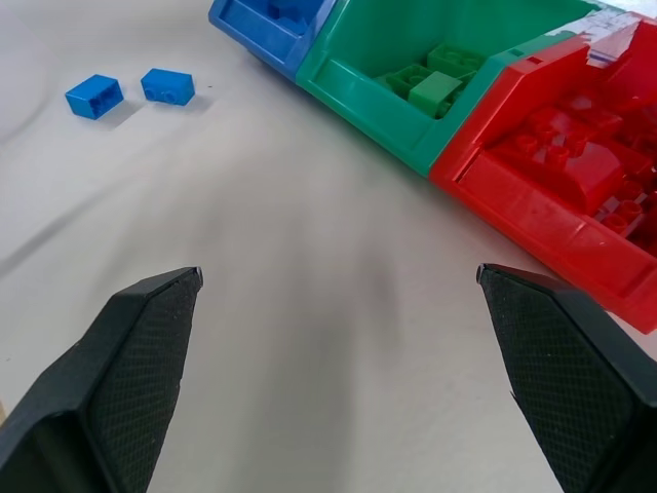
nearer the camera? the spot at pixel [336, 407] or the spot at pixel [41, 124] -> the spot at pixel [336, 407]
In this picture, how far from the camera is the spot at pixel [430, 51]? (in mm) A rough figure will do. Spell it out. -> three hundred thirty-one millimetres
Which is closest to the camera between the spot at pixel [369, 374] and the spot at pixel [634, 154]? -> the spot at pixel [369, 374]
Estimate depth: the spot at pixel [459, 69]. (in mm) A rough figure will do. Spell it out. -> three hundred millimetres
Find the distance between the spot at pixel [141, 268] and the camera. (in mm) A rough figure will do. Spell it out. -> one hundred ninety-eight millimetres
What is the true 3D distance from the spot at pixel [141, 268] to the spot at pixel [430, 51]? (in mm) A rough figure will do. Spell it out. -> two hundred eighty millimetres
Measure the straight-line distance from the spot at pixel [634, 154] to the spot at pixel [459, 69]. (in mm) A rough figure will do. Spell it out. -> one hundred thirty-five millimetres
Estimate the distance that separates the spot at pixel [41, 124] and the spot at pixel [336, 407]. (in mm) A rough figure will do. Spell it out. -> two hundred seventy millimetres
